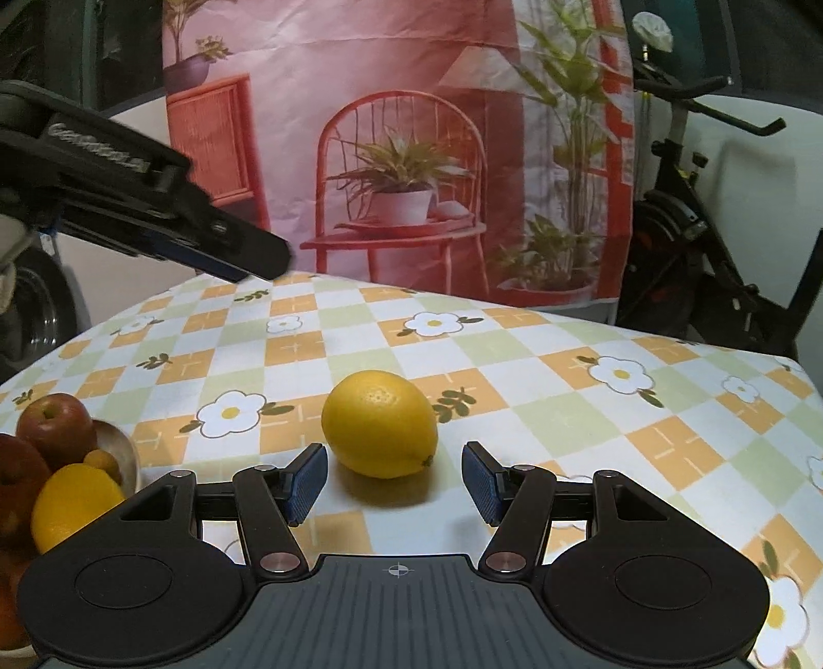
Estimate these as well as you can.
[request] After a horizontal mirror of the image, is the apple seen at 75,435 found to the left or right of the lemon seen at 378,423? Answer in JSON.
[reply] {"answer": "right"}
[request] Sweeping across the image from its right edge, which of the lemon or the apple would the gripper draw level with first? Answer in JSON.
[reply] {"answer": "the lemon"}
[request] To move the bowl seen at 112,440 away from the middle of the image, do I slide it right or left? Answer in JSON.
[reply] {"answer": "left"}
